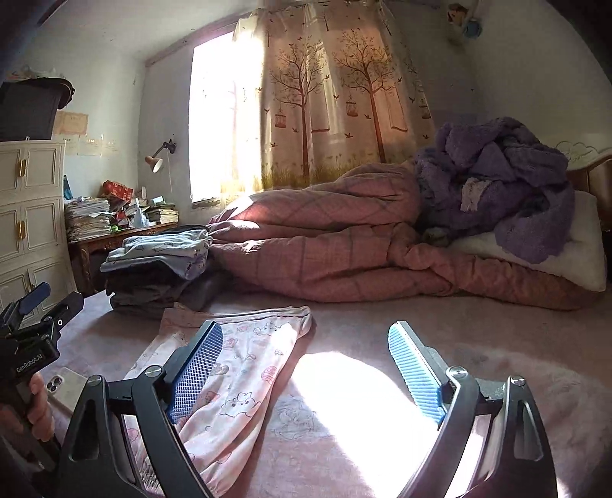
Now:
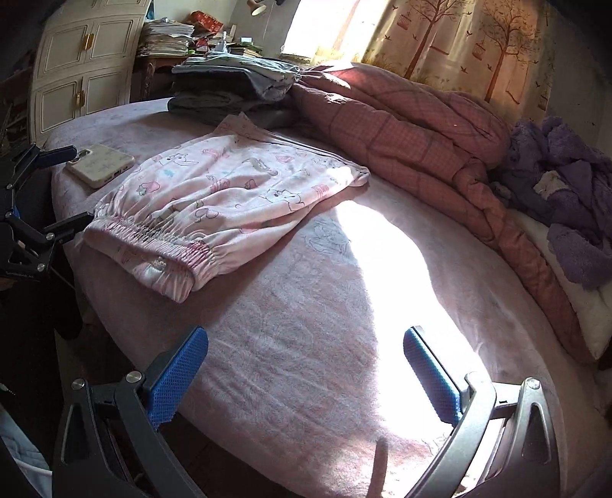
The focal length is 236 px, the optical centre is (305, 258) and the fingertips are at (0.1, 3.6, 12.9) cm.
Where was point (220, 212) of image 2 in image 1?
[196, 452]
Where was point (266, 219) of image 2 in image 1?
[234, 438]
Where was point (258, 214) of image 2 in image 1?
[225, 440]
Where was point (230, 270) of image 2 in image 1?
[227, 491]
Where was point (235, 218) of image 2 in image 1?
[209, 454]
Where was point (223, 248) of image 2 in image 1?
[212, 483]
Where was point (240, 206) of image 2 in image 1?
[210, 427]
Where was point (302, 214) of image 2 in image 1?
[263, 409]
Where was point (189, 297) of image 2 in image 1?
out of view
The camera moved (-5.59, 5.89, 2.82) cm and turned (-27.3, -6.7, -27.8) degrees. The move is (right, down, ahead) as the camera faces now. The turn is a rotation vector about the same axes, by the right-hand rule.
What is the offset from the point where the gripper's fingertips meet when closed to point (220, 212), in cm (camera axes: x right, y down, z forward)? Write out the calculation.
In image 1: (196, 452)
Lens distortion: too large to triangulate
Depth by eye ≈ 15.1 cm
Right of the camera ≈ -5.8 cm
Down from the camera ≈ -3.1 cm
Offset = (right, down, depth) - fingertips = (-5.8, -3.1, 15.1) - (0.1, 3.6, 12.9) = (-5.9, -6.7, 2.2) cm
Between the fingers? no
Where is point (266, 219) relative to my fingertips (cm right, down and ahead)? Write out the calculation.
In image 1: (234, 438)
Lens distortion: too large to triangulate
Depth by eye ≈ 17.8 cm
Right of the camera ≈ -3.1 cm
Down from the camera ≈ -3.0 cm
Offset = (right, down, depth) - fingertips = (-3.1, -3.0, 17.8) - (0.1, 3.6, 12.9) = (-3.2, -6.6, 4.9) cm
Between the fingers? no
